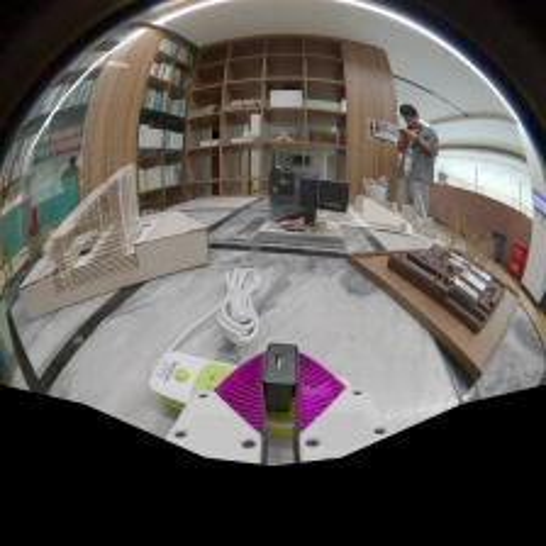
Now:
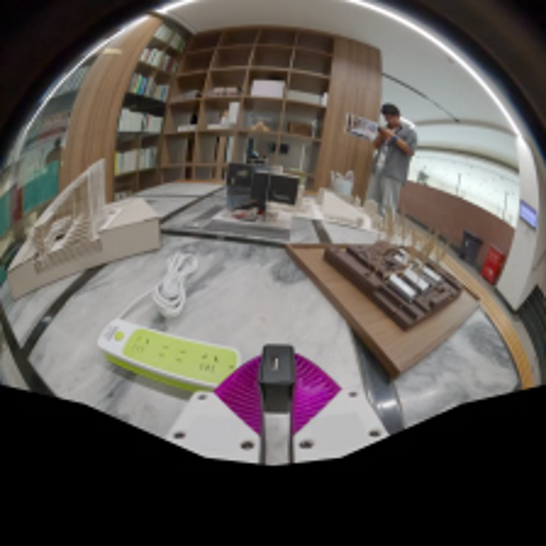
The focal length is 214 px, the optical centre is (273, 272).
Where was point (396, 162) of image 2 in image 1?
[422, 163]
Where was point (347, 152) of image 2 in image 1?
[373, 157]
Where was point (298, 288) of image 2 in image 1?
[374, 300]
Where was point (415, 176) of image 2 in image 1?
[436, 177]
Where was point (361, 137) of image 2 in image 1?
[385, 141]
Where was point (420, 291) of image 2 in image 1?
[481, 292]
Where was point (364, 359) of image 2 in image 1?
[451, 367]
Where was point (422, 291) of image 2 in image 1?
[482, 292]
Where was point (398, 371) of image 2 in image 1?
[481, 373]
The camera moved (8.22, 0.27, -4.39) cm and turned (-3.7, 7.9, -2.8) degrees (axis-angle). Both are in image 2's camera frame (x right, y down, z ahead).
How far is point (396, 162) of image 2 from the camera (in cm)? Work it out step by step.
Match in image 1: (422, 163)
Lens distortion: too large to triangulate
Depth by eye ≈ 172.4 cm
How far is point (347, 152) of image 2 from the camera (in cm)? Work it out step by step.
Match in image 1: (373, 157)
Lens distortion: too large to triangulate
Depth by eye ≈ 227.2 cm
